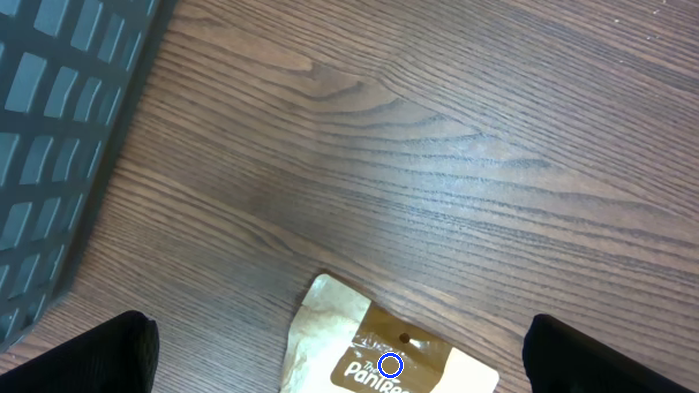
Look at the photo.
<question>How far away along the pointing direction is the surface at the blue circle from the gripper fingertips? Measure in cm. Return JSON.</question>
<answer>{"estimate_cm": 12.0}</answer>
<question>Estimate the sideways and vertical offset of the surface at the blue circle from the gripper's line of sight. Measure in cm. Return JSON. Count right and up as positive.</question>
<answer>{"right_cm": 4.2, "up_cm": -15.2}</answer>
